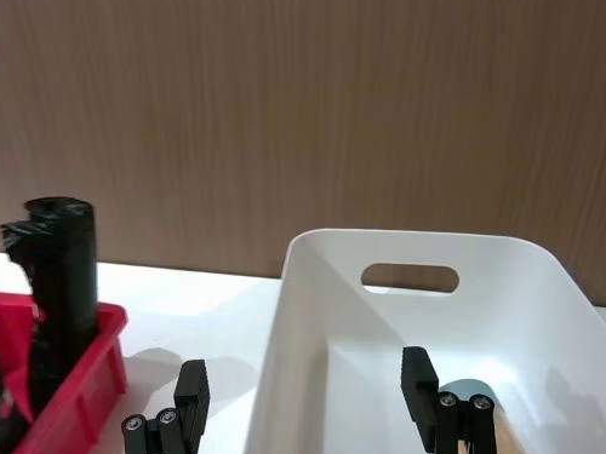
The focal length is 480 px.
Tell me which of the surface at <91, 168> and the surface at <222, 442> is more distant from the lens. surface at <91, 168>
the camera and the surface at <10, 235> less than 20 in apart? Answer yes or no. Yes
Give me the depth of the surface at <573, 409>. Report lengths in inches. 12.0
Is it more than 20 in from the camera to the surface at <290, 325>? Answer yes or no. No
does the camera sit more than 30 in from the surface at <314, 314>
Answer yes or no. No
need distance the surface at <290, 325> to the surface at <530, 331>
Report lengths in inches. 7.3
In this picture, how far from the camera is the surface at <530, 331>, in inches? 14.5
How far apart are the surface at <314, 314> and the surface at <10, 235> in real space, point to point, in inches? 9.1
